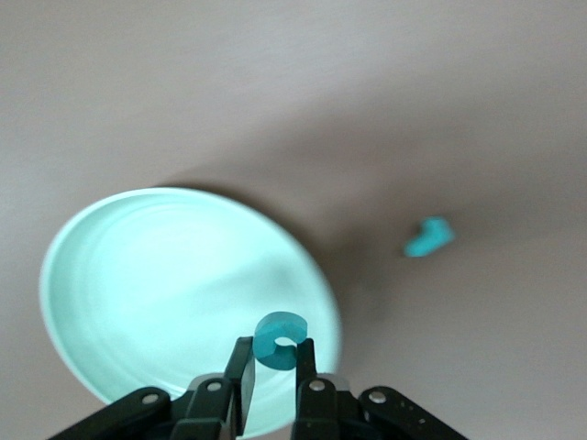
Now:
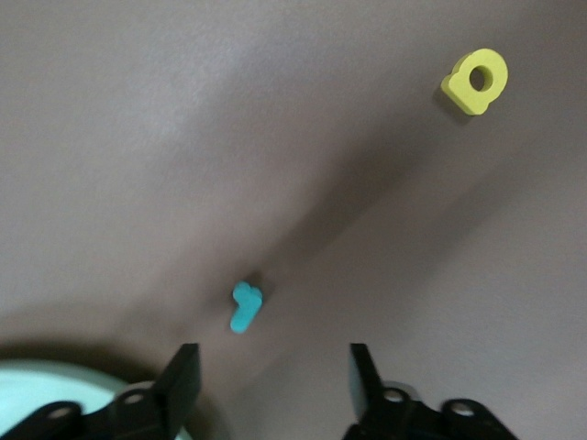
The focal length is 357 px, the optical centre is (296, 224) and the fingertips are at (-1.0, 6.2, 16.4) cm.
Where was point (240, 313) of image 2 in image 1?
[422, 241]
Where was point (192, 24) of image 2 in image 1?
out of view
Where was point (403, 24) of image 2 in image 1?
out of view
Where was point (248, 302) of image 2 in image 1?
[433, 231]
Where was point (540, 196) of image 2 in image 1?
out of view
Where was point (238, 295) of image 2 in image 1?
[424, 224]
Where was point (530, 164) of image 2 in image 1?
out of view
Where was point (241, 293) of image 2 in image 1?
[428, 223]
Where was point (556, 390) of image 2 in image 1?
out of view
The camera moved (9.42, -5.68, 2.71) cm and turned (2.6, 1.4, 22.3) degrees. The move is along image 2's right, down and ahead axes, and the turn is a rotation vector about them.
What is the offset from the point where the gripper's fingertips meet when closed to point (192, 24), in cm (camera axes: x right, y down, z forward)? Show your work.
In image 1: out of view, so can't triangulate
Depth by eye ≈ 15.3 cm
Right of the camera = (x - centre x) * depth / focal length = (192 - 296) * 15.3 / 357 = -4.5 cm
Down from the camera = (y - centre y) * depth / focal length = (24 - 224) * 15.3 / 357 = -8.6 cm
Offset = (right, down, depth) - fingertips = (-4.5, -8.6, 15.3) - (-1.0, 6.2, 16.4) = (-3.5, -14.8, -1.1) cm
Between the fingers? no
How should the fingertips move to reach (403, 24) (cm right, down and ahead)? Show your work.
In image 1: out of view, so can't triangulate
Depth by eye ≈ 15.8 cm
Right of the camera ≈ 4.8 cm
Down from the camera ≈ -9.0 cm
Offset = (right, down, depth) - fingertips = (4.8, -9.0, 15.8) - (-1.0, 6.2, 16.4) = (5.8, -15.2, -0.6) cm
Between the fingers? no
